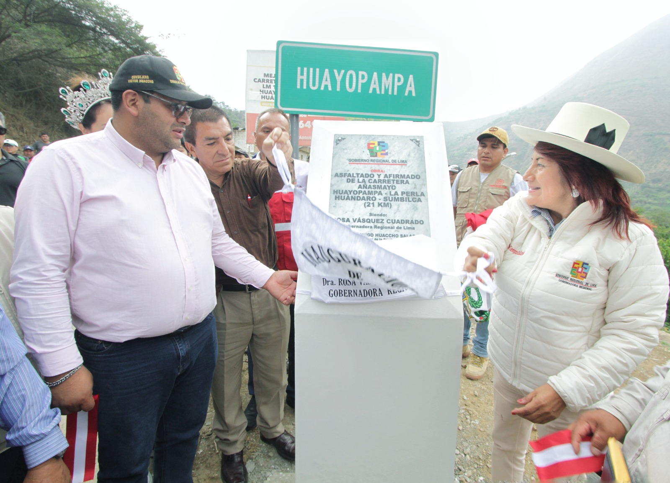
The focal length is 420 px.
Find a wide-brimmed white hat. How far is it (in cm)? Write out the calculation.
Position in the image: (588, 137)
Edges: (513, 125), (643, 173)
Size in the image = sqrt((643 - 513)^2 + (173 - 125)^2) = 139 px
True size: about 40.5 cm
Distance from the camera = focal length * true size / size in the image = 420 * 40.5 / 139 = 122.4 cm
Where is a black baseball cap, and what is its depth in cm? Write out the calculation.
Position in the image: (156, 80)
Edges: (119, 68), (211, 99)
Size in the image = sqrt((211 - 119)^2 + (99 - 68)^2) = 97 px
True size: about 28.1 cm
Distance from the camera = focal length * true size / size in the image = 420 * 28.1 / 97 = 121.7 cm
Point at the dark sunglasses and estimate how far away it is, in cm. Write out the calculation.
Position in the image: (173, 105)
Edges: (138, 90), (190, 114)
Size in the image = sqrt((190 - 138)^2 + (114 - 90)^2) = 57 px
True size: about 17.3 cm
Distance from the camera = focal length * true size / size in the image = 420 * 17.3 / 57 = 127.5 cm
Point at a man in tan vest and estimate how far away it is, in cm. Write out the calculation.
Position in the image: (478, 200)
Edges: (472, 377), (490, 128)
Size in the image = sqrt((490 - 472)^2 + (377 - 128)^2) = 250 px
True size: about 165.1 cm
Distance from the camera = focal length * true size / size in the image = 420 * 165.1 / 250 = 277.4 cm
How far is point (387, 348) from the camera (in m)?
1.077
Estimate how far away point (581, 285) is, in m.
1.205
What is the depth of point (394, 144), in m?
1.129
